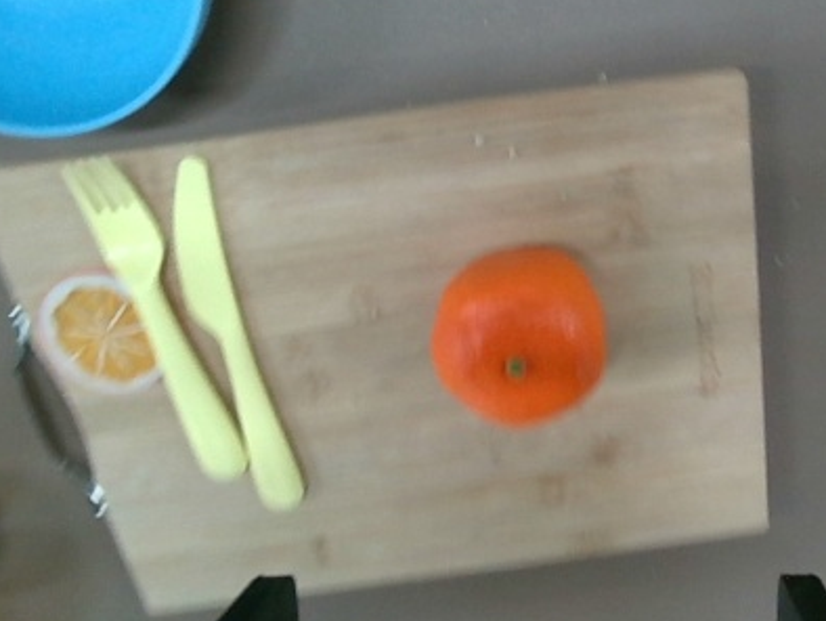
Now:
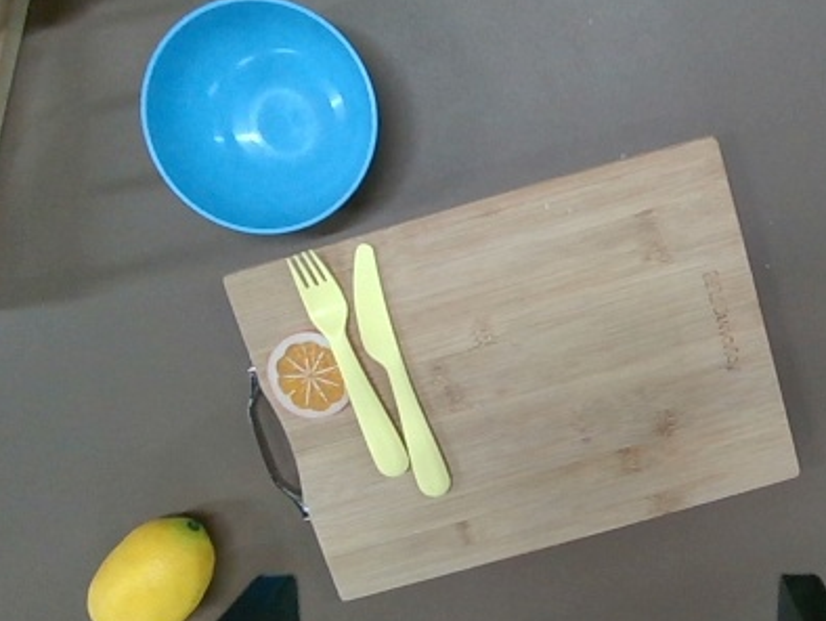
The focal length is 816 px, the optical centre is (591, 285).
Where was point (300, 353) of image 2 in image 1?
[89, 303]
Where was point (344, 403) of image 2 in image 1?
[156, 378]
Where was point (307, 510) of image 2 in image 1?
[100, 504]
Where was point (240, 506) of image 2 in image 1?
[8, 479]
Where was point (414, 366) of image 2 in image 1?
[261, 338]
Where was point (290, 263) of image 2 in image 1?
[72, 175]
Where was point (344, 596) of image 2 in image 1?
[155, 605]
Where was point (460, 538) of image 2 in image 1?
[313, 556]
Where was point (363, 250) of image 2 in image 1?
[191, 167]
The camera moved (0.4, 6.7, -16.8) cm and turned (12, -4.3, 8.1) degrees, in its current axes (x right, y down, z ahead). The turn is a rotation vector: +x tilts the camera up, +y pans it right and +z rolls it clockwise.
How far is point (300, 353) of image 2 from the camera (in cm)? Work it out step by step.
In image 1: (89, 303)
Lens distortion: small
Corrected for the turn = (89, 303) rotated by (-12, 4.3, -8.1) degrees = (173, 539)
Parallax in y = 539 - 353 = 186 px
Pixels from centre = 539 - 285 = 254 px
Depth = (focal length * move down - pixels from centre * move ahead) / parallax = (816 * 6.7 - 254 * (-16.8)) / 186 = (5467.2 - (-4267.2)) / 186 = 9734.4 / 186 = 52.3 cm
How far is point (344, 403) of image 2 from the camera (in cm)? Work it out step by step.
In image 1: (156, 378)
Lens distortion: small
Corrected for the turn = (156, 378) rotated by (-12, 4.3, -8.1) degrees = (240, 609)
Parallax in y = 609 - 403 = 206 px
Pixels from centre = 609 - 285 = 324 px
Depth = (focal length * move down - pixels from centre * move ahead) / parallax = (816 * 6.7 - 324 * (-16.8)) / 206 = (5467.2 - (-5443.2)) / 206 = 10910.4 / 206 = 53.0 cm
